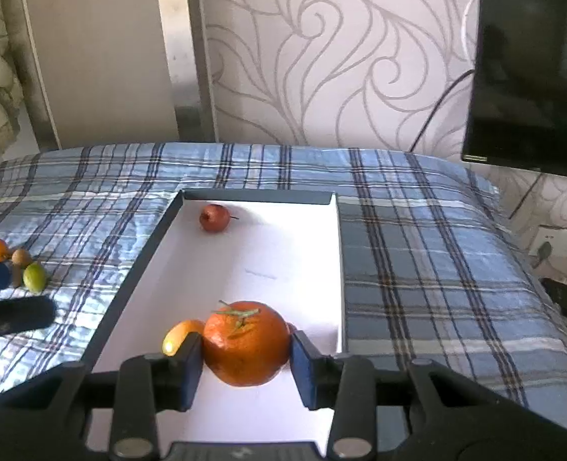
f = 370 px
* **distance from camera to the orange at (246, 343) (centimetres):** 13.1
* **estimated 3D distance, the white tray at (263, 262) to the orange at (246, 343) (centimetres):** 23.3
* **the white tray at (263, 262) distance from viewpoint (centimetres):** 36.3
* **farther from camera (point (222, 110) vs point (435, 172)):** point (222, 110)
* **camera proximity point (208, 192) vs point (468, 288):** point (468, 288)
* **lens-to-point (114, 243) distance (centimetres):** 40.0
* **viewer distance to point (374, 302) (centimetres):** 32.3
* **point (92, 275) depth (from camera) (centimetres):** 35.4
